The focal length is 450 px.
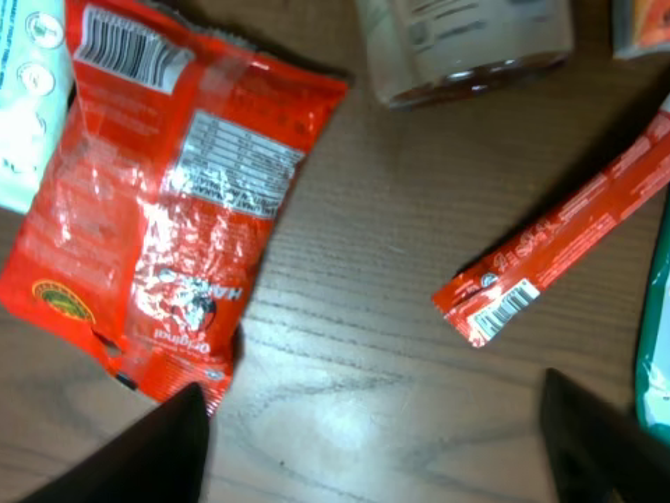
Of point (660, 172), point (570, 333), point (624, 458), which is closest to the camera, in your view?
point (624, 458)

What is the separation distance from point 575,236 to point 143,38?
0.615 feet

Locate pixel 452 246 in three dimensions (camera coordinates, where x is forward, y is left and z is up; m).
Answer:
(0.204, -0.054, 0.002)

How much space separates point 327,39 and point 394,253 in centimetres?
9.6

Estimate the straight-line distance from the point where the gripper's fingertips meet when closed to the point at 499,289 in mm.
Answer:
122

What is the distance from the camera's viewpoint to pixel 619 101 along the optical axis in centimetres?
18.2

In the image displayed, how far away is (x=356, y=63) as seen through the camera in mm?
190

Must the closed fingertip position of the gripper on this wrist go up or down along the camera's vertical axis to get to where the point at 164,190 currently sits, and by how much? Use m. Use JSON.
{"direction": "up", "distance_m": 0.057}

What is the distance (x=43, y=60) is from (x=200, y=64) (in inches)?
2.50

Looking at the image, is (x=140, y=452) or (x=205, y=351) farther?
(x=205, y=351)

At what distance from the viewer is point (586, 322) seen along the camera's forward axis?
0.205 m

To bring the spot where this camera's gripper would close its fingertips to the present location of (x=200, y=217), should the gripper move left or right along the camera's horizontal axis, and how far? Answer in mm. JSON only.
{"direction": "left", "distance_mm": 57}

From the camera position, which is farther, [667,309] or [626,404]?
[626,404]

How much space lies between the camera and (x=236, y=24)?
0.191m

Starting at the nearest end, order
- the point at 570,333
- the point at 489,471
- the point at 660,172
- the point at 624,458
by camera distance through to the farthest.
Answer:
1. the point at 624,458
2. the point at 660,172
3. the point at 570,333
4. the point at 489,471

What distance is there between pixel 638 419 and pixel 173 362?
22.0cm

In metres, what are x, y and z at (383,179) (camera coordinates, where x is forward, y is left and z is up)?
(0.200, -0.022, 0.032)

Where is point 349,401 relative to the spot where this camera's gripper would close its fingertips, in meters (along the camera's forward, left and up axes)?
(0.132, -0.002, -0.041)

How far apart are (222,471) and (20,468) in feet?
0.366

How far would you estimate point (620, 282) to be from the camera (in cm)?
19.9

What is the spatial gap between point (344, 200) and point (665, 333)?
0.155 metres

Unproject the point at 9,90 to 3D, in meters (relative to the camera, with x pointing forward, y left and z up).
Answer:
(0.184, 0.127, 0.063)

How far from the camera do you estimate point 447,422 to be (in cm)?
22.4

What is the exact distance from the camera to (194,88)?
169 mm

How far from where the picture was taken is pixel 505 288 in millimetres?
194

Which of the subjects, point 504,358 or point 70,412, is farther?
point 70,412

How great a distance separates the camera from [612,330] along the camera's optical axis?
20.5 cm
